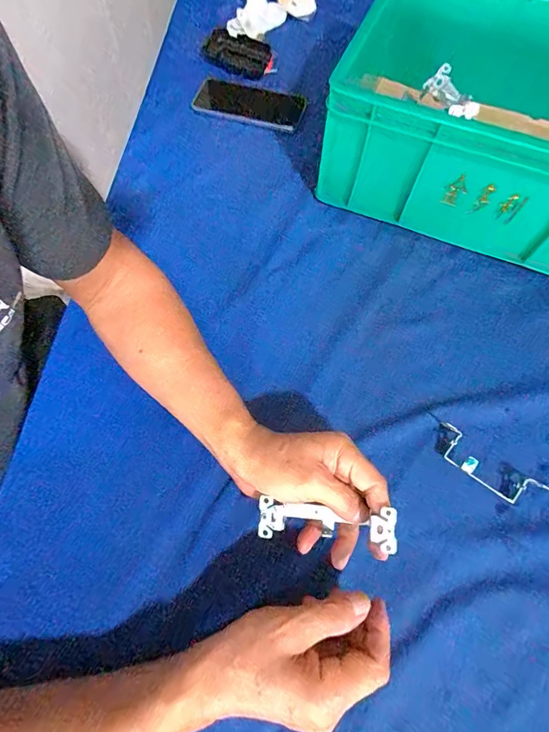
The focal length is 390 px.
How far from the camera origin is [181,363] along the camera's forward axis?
0.35 metres

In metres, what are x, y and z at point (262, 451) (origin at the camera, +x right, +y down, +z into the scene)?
(-0.010, 0.069, 0.310)

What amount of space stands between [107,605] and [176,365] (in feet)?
0.71

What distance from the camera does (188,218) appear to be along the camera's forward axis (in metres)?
0.57

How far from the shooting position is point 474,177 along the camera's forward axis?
41.3 centimetres

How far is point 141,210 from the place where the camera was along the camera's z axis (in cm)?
56.5

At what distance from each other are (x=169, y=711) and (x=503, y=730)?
0.843 ft

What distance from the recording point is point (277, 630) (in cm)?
26.0

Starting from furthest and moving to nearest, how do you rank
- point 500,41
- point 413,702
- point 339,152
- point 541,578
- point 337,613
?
1. point 500,41
2. point 339,152
3. point 541,578
4. point 413,702
5. point 337,613

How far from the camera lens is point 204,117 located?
586 mm

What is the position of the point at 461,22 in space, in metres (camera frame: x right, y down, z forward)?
(0.252, -0.461, 0.518)

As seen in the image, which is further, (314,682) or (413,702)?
(413,702)

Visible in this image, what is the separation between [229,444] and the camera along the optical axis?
0.32m

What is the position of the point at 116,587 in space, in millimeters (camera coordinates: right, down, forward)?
(-141, 199, 345)

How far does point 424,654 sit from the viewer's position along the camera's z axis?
1.050 feet

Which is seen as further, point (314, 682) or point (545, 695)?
point (545, 695)

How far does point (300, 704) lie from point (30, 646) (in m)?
0.22

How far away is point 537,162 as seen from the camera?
0.37 m

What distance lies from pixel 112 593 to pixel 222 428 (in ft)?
0.59

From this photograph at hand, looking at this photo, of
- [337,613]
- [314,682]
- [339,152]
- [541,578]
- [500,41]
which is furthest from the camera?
[500,41]

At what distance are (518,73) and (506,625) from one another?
68.7cm

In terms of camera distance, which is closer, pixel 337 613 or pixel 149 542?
pixel 337 613

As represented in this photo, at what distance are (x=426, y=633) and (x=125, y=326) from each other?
382 mm
